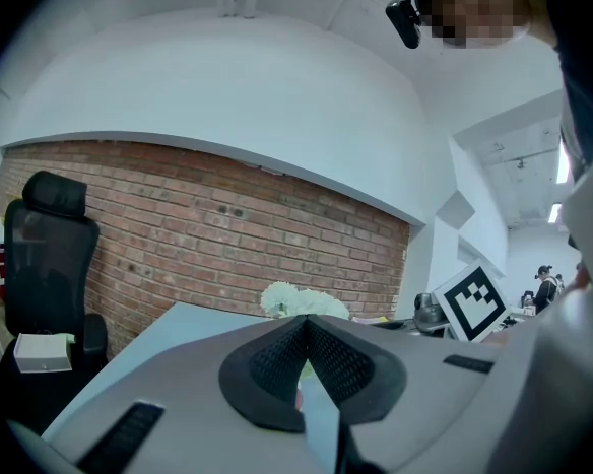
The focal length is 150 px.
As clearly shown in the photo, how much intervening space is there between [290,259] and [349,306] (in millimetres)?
431

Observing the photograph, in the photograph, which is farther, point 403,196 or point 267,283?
point 403,196

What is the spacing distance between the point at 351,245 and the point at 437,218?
61.4 centimetres

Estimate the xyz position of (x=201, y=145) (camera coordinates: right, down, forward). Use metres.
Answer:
(-0.396, -0.379, 0.531)

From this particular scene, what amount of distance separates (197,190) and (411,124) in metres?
1.480

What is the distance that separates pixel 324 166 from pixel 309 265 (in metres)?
0.457

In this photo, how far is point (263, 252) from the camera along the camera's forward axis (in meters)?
0.677

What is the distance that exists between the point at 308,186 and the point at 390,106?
2.990ft

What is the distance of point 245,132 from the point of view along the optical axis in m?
0.540

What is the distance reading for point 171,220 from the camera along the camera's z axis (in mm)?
575

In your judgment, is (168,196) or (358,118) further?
(358,118)

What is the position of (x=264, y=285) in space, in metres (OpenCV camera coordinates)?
(-0.146, 0.220, 0.670)

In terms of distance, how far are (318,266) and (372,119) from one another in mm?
911

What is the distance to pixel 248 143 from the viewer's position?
542 millimetres

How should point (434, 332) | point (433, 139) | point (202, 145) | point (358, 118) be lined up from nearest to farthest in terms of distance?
1. point (434, 332)
2. point (202, 145)
3. point (358, 118)
4. point (433, 139)

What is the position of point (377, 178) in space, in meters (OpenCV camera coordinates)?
(0.407, -0.302, 0.695)

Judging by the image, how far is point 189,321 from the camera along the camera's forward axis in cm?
45.6

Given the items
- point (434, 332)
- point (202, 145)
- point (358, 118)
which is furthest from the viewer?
point (358, 118)

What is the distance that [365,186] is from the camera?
67.2cm

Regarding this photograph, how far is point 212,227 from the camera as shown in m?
0.624

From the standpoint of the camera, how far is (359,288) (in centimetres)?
80.0

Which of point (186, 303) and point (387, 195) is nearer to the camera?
point (186, 303)

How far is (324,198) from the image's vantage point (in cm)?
76.6
